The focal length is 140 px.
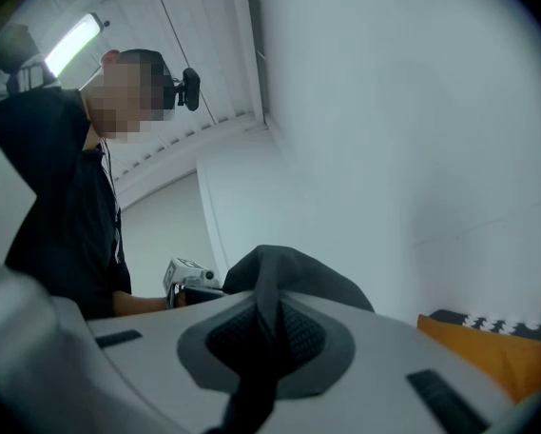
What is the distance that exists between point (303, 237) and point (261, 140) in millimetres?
1213

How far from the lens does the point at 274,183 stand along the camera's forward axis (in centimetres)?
142.4

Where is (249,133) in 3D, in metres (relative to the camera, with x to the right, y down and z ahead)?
(-0.256, -1.037, 1.634)

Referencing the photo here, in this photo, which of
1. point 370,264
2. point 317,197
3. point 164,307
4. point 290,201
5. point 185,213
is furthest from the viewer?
point 185,213

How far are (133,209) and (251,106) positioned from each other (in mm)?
2237

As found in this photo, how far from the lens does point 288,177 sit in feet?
4.70

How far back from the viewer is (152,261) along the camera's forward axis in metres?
1.45

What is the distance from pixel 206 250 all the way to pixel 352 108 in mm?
1649

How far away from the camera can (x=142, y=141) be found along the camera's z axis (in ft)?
4.23

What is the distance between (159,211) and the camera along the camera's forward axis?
1620 millimetres

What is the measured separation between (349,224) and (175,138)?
211.9 centimetres

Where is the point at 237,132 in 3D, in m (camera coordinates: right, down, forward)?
(-0.413, -1.059, 1.631)

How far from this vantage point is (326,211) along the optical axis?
1066 millimetres

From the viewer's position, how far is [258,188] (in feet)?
4.64

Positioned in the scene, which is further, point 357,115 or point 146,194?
point 146,194

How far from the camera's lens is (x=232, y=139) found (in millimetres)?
1622

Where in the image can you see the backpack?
[288,273]

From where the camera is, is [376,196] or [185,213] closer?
[376,196]
